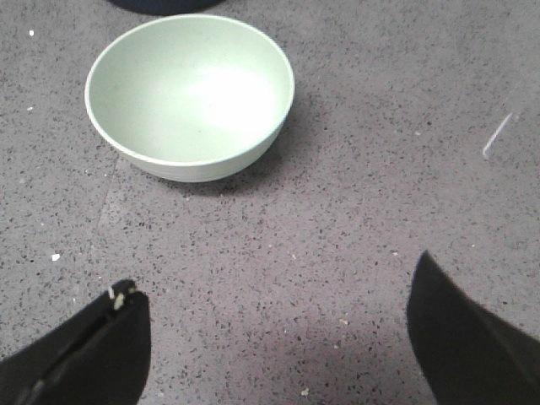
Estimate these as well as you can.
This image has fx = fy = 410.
The approach-axis offset between the TCP and the green bowl at x=190, y=93 is 23.7 centimeters.
To line up with the green bowl at x=190, y=93, the gripper must shift left.
The up/down offset of the green bowl at x=190, y=93 from the tool axis, in the tool frame, is 3.0 centimeters up.
